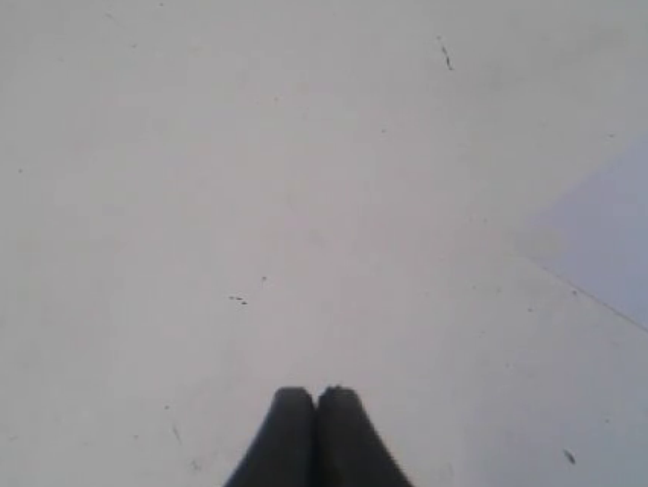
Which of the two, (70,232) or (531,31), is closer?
(70,232)

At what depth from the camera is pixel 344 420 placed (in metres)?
0.104

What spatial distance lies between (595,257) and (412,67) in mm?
178

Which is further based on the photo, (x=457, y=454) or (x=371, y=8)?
(x=371, y=8)

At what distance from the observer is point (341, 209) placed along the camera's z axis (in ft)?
1.169

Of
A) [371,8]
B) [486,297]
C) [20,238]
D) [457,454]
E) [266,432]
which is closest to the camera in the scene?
[266,432]

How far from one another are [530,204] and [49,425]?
0.226 meters

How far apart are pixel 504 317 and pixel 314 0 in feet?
0.984

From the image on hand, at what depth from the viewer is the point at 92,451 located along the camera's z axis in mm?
268

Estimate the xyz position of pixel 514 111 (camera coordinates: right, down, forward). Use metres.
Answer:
(0.102, -0.071, 0.405)

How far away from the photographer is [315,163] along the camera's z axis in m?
0.385

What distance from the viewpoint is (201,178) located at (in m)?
0.383

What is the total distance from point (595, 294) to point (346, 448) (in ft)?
0.772

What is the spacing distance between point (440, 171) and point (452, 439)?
152 mm

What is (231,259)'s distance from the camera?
336 mm

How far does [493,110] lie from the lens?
16.04 inches

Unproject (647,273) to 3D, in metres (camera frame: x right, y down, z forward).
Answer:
(0.131, 0.012, 0.309)

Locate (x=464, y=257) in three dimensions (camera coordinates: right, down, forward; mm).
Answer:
(61, 6, 326)

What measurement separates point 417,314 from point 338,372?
4.2 cm

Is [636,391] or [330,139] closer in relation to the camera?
[636,391]

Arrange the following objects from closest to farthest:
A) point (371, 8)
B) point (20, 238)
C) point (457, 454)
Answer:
1. point (457, 454)
2. point (20, 238)
3. point (371, 8)

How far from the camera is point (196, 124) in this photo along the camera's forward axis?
0.418 meters

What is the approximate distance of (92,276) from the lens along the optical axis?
335mm
